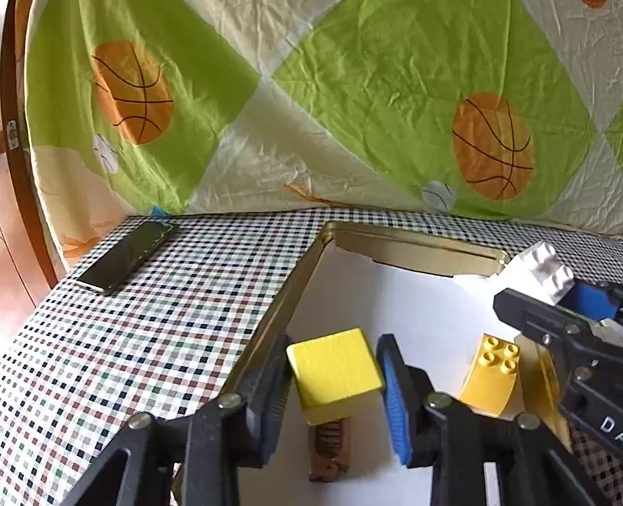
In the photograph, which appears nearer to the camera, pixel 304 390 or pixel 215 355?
pixel 304 390

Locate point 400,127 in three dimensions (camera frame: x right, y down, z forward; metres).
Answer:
(0.112, -0.164, 0.358)

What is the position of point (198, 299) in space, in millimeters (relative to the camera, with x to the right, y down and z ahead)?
(-113, 45, 283)

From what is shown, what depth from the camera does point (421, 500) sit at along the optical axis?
0.119 m

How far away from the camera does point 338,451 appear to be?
0.458 ft

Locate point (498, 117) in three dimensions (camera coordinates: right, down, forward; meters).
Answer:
(0.256, -0.193, 0.333)

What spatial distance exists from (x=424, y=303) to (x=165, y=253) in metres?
0.309

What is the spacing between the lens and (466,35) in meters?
0.278

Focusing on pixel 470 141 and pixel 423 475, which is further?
pixel 470 141

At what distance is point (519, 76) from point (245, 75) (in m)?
0.374

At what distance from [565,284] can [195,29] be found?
1.501 feet

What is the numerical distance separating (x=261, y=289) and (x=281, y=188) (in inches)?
7.14

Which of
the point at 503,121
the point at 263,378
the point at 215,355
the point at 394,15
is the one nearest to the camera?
the point at 263,378

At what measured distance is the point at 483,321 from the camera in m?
0.245

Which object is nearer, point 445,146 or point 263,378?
point 263,378

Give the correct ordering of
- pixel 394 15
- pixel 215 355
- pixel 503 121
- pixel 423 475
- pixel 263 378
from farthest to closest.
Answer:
pixel 503 121, pixel 394 15, pixel 215 355, pixel 423 475, pixel 263 378

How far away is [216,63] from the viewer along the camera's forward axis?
0.326 metres

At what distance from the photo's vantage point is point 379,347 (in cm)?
10.7

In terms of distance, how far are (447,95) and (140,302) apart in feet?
1.431

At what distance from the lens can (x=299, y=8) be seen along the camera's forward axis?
0.276 m

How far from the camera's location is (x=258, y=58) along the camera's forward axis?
12.65 inches

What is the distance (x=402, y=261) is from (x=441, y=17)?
31.8cm

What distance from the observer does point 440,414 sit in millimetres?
65
